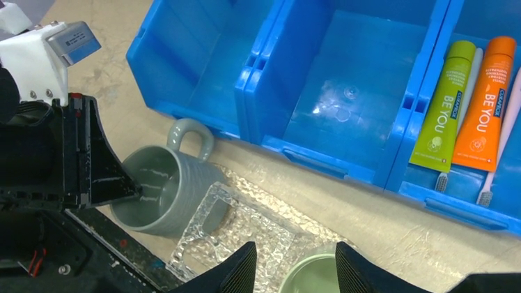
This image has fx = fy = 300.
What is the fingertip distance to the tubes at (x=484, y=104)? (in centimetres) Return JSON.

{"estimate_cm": 29.0}

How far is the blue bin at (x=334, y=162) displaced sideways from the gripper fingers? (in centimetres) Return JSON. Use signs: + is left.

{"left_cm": -4.0}

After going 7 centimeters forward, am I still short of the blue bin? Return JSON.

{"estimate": true}

